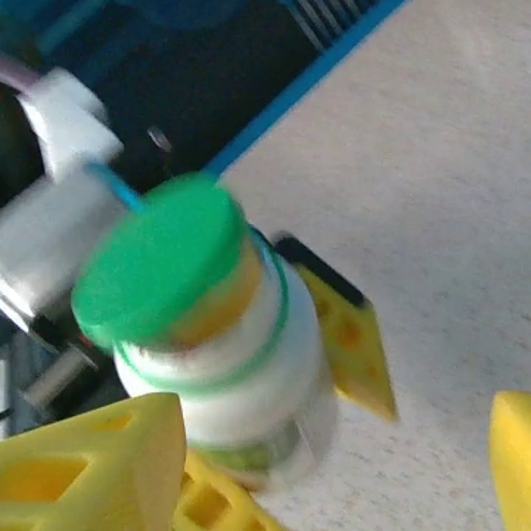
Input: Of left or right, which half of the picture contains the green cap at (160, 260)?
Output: Left
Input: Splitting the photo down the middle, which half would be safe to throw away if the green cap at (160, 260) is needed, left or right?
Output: Right
